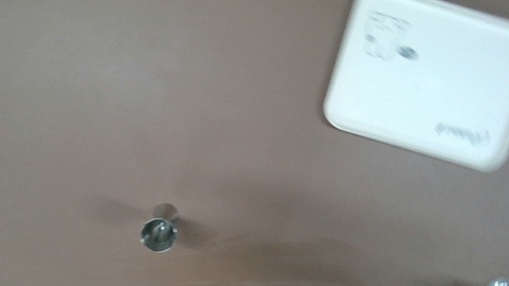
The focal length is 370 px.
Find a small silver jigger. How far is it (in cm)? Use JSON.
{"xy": [159, 234], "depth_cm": 51.4}
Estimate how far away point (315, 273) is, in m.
0.638
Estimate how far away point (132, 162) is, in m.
0.601
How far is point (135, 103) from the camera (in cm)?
58.5
